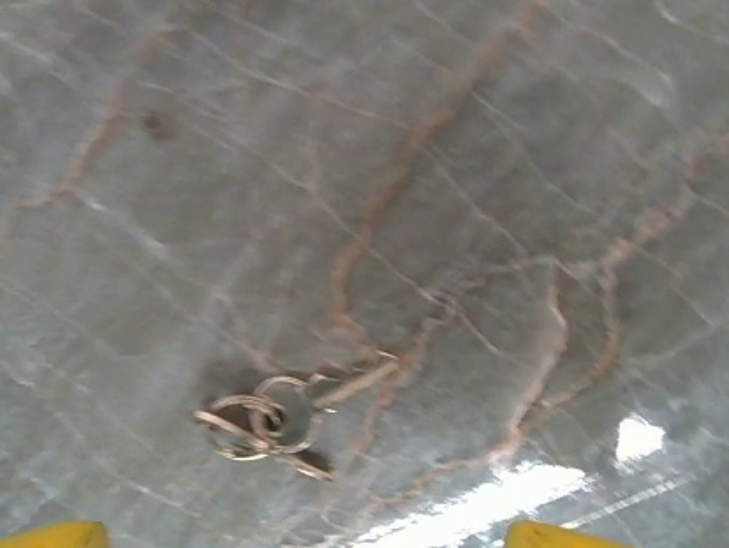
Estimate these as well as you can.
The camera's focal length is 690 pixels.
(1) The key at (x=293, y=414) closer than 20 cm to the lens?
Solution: Yes.
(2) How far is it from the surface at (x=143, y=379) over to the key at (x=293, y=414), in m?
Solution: Roughly 0.032 m in a straight line.
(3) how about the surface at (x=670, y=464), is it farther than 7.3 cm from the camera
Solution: Yes.
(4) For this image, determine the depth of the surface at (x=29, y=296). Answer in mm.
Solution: The surface at (x=29, y=296) sits about 139 mm away.
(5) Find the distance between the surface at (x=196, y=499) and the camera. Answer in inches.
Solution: About 5.5 in.
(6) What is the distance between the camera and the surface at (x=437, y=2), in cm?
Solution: Depth: 11.6 cm.
